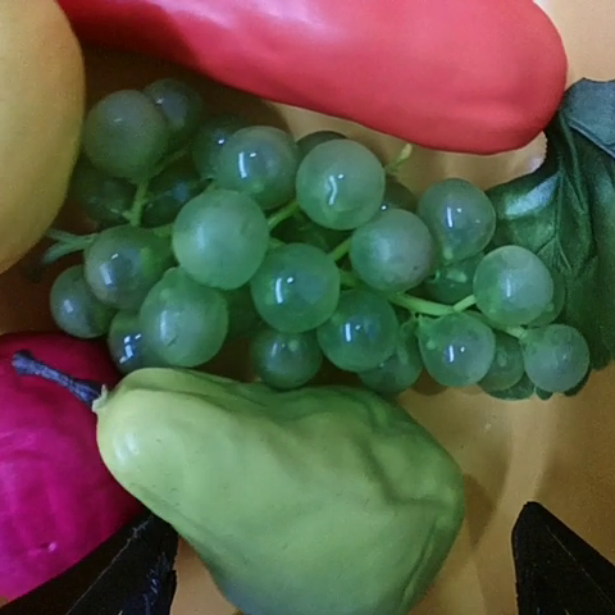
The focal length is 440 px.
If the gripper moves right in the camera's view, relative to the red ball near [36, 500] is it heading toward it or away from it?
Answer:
away from it
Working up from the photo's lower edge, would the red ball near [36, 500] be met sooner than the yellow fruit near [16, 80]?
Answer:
yes
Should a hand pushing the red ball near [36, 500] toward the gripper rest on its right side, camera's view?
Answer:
no
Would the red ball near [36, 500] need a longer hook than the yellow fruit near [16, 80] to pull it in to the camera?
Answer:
yes
